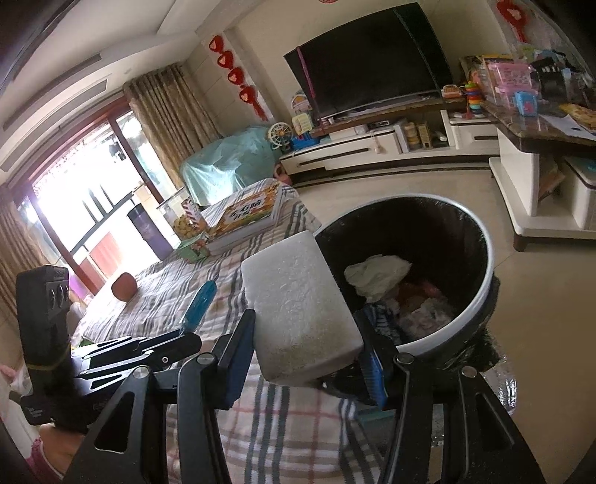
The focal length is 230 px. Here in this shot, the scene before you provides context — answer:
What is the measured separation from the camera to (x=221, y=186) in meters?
1.980

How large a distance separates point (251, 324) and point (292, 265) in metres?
0.037

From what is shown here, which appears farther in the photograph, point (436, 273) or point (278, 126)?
point (278, 126)

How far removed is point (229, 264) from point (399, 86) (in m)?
1.620

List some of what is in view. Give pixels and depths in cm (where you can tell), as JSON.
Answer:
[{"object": "white rectangular foam block", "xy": [298, 309], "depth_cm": 10.3}, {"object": "bin", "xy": [481, 283]}]

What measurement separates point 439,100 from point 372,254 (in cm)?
145.5

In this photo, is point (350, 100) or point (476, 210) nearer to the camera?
point (476, 210)

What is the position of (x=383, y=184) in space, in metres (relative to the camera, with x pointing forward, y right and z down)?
(1.435, 0.547, -0.485)

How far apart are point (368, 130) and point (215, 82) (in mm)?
1949

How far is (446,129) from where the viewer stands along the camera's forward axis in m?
1.100

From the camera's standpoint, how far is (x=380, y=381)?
6.8cm

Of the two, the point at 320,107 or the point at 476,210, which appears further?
the point at 320,107

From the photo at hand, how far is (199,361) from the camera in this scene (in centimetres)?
7.1

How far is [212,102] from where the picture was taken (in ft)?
7.272

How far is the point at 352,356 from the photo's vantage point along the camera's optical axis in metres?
0.090

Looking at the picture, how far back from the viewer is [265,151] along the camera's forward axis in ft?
6.394

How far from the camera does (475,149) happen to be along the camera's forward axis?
1011 millimetres

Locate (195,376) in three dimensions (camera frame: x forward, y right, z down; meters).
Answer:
(0.063, -0.036, 0.040)
